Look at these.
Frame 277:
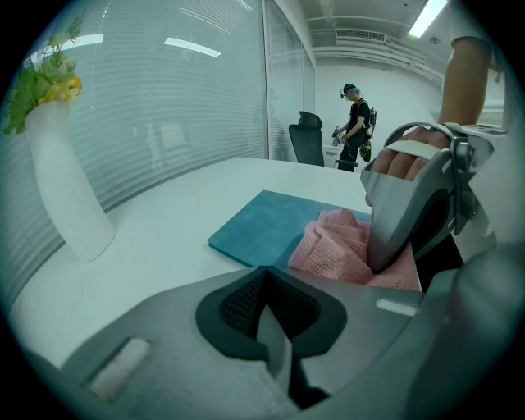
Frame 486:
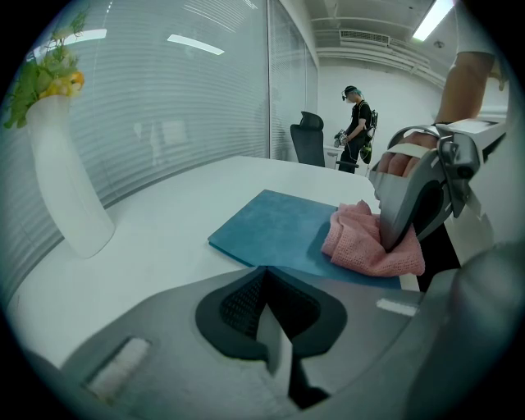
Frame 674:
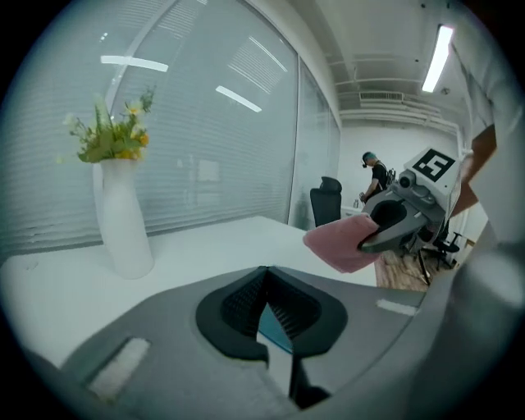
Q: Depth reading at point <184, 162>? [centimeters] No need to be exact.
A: 41 centimeters
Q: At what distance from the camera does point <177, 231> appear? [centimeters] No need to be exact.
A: 43 centimeters
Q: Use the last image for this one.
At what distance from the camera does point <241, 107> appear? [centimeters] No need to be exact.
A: 51 centimeters
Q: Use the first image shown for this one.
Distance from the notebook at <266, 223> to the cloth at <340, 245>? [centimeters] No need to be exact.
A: 10 centimeters
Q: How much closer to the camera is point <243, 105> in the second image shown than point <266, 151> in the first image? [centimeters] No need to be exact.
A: 35 centimeters
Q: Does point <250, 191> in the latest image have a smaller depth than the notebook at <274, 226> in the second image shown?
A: No
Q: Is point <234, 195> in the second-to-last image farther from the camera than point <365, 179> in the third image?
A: No
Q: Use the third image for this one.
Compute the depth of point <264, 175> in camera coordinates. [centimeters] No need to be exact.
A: 76 centimeters
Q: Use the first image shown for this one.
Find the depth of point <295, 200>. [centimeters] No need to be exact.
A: 22 centimeters
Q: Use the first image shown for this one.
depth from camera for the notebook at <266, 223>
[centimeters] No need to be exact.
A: 17 centimeters
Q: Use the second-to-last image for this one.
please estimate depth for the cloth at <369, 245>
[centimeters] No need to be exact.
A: 11 centimeters
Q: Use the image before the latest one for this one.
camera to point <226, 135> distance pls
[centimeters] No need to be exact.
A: 55 centimeters
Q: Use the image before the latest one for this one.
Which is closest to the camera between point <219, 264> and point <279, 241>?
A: Point <219, 264>
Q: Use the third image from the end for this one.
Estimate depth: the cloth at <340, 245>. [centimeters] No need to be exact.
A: 10 centimeters
